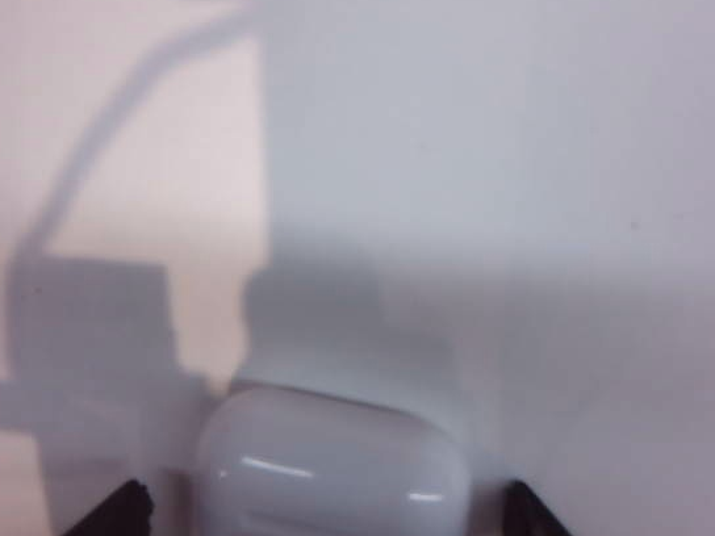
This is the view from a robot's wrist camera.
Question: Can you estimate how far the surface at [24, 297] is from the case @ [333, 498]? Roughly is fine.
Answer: That's roughly 7 cm.

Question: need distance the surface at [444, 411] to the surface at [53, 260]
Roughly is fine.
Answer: 7 cm or so.

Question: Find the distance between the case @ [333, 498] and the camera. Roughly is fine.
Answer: Roughly 9 cm from the viewpoint.

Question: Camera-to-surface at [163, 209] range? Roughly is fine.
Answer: 10 cm, roughly.

